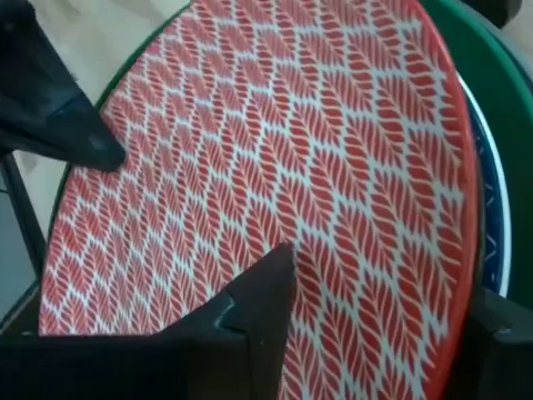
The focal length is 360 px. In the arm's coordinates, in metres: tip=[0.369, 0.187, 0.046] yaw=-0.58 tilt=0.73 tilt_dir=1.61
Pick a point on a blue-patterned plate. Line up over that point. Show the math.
Blue-patterned plate: at (496, 207)
Spot straight below the gripper: (356, 257)
Offset right in the picture ≈ 0.039 m
Offset up in the picture ≈ 0.015 m
Picture right, in the arm's axes = (cos(yaw), sin(yaw)) = (cos(-0.58), sin(-0.58)) = (0.836, -0.548)
Picture up, in the arm's axes = (-sin(yaw), cos(yaw)) = (0.548, 0.836)
Move = offset right × picture right + offset up × picture up = 0.039 × (0.836, -0.548) + 0.015 × (0.548, 0.836) = (0.041, -0.009) m
Target = tip + move = (0.369, 0.187) + (0.041, -0.009) = (0.410, 0.178) m
Length of the move = √(0.041² + (-0.009)²) = 0.042 m
Lined up before the move (within 0.02 m)? 0.042 ≥ 0.02, so no
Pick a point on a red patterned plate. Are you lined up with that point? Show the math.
Red patterned plate: at (287, 118)
Spot straight below the gripper: (356, 257)
Offset right in the picture ≈ -0.026 m
Offset up in the picture ≈ 0.051 m
Picture right, in the arm's axes = (cos(yaw), sin(yaw)) = (cos(-0.58), sin(-0.58)) = (0.836, -0.548)
Picture up, in the arm's axes = (-sin(yaw), cos(yaw)) = (0.548, 0.836)
Move = offset right × picture right + offset up × picture up = -0.026 × (0.836, -0.548) + 0.051 × (0.548, 0.836) = (0.006, 0.057) m
Target = tip + move = (0.369, 0.187) + (0.006, 0.057) = (0.375, 0.244) m
Length of the move = √(0.006² + 0.057²) = 0.057 m
Lined up (within 0.02 m)? 0.057 ≥ 0.02, so no
